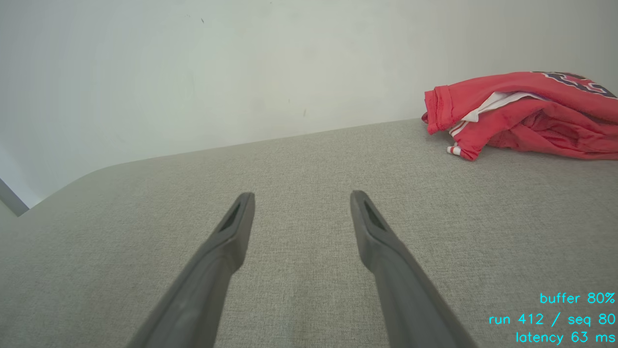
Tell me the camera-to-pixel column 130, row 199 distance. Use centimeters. 34.6 cm
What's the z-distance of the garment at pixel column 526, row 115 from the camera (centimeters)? 25.6 cm
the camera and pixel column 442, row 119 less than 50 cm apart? yes
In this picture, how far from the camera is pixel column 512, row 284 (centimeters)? 15.8 cm
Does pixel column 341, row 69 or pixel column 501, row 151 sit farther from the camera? pixel column 341, row 69
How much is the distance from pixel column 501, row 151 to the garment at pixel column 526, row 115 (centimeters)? 4.9 cm
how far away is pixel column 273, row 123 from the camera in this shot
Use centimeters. 67.3 cm
